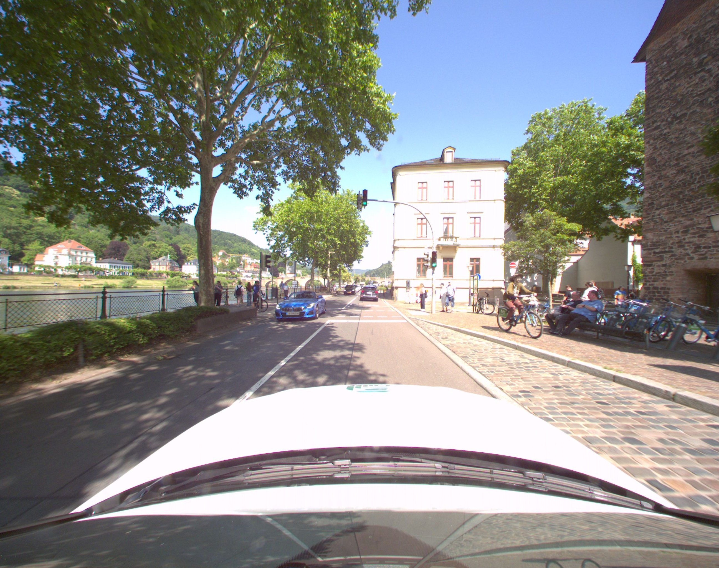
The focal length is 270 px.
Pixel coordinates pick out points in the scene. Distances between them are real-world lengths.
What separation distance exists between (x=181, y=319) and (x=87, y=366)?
8.64 feet

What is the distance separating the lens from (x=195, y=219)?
10.3 metres

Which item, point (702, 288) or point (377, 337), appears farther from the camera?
point (702, 288)

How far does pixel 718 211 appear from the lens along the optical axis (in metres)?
4.84

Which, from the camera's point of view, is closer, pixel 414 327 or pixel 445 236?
pixel 414 327

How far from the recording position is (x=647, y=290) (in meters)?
14.2

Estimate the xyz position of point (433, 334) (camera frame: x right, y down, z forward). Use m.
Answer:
(2.10, 1.55, 8.12)

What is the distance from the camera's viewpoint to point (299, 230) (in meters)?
33.5

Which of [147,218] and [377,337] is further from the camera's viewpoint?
[147,218]

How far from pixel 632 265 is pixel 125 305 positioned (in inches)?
1326

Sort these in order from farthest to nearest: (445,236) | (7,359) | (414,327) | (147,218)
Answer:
(445,236), (147,218), (414,327), (7,359)

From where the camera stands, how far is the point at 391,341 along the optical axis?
7276mm

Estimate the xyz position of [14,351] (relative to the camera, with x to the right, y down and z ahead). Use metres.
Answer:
(-5.36, 1.05, 4.12)

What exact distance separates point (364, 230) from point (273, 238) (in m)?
10.9

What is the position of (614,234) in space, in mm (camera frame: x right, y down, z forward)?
(36766, -7021, 39627)

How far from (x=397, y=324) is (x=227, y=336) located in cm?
601

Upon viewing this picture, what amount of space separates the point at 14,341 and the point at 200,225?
696 cm

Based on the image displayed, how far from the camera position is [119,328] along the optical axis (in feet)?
19.2

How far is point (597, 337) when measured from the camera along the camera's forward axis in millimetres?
7207

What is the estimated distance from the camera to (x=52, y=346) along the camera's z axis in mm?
4593

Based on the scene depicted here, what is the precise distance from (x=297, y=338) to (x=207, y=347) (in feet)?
7.63

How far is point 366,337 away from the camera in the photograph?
25.7 ft

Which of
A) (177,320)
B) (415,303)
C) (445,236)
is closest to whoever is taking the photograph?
(177,320)
